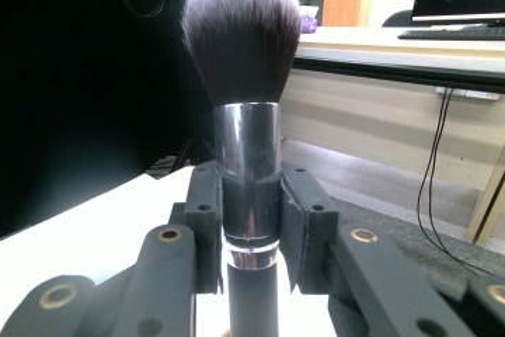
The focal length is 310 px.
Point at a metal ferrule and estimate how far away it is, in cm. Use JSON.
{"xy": [247, 121], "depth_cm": 7.9}
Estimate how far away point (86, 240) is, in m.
0.40
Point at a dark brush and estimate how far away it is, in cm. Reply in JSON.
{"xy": [243, 77], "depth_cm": 7.8}
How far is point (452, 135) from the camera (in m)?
1.09
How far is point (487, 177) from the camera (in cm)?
108.1
